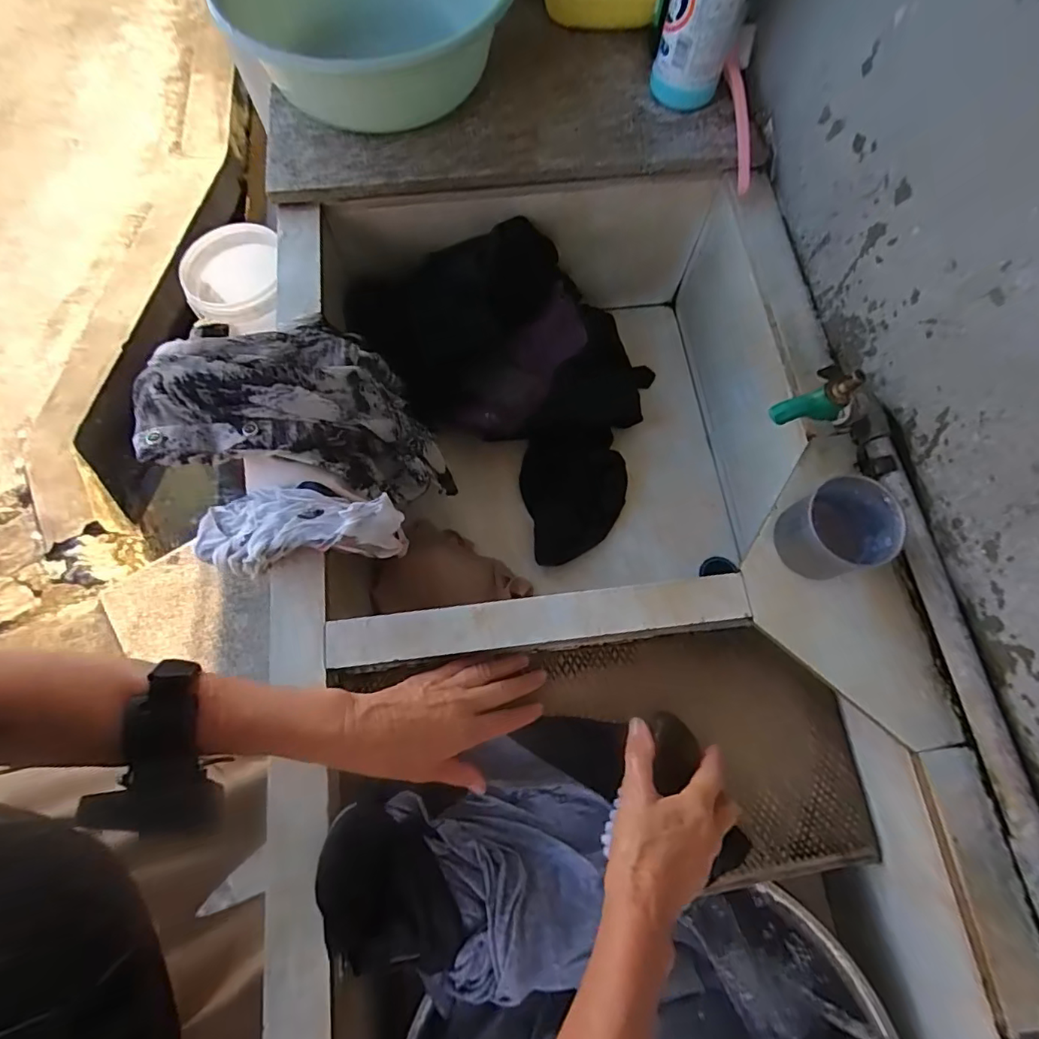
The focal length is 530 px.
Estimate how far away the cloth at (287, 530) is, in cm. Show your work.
Endpoints: (194, 542), (403, 514)
Real span ≈ 17.4 cm
Span in pixels = √((403 − 194)² + (542 − 514)²) = 211 px
Distance from the camera = focal length × real span / span in pixels = 530 × 17.4 / 211 = 43.7 cm
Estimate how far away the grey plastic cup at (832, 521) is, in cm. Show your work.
Endpoints: (773, 528), (906, 528)
Real span ≈ 10.7 cm
Span in pixels = 906 − 773 = 133 px
Distance from the camera = focal length × real span / span in pixels = 530 × 10.7 / 133 = 42.6 cm
